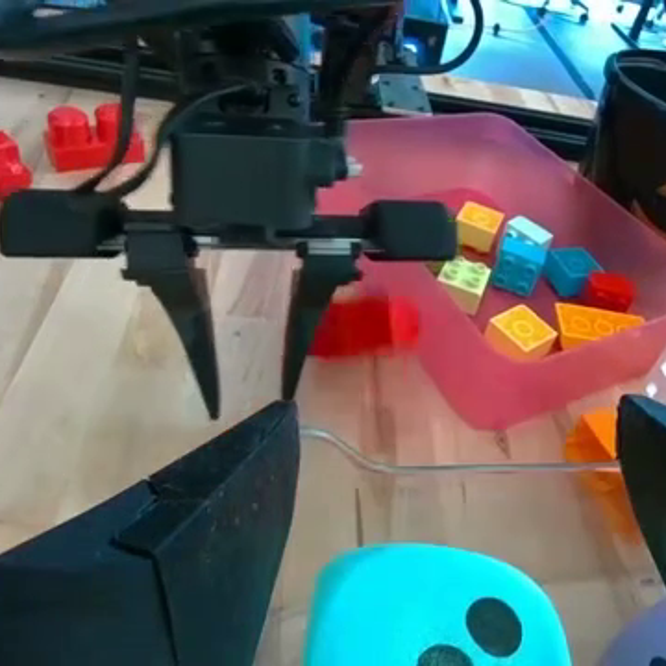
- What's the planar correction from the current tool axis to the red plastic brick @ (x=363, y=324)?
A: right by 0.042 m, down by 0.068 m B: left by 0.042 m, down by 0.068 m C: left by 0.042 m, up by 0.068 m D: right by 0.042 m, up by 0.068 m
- B: left by 0.042 m, down by 0.068 m
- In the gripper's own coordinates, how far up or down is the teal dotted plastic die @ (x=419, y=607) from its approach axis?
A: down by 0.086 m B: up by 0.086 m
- A: down by 0.086 m
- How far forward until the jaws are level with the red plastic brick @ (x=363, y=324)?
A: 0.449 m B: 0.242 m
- B: 0.242 m
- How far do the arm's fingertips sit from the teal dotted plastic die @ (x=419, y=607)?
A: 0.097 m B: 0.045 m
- A: 0.097 m
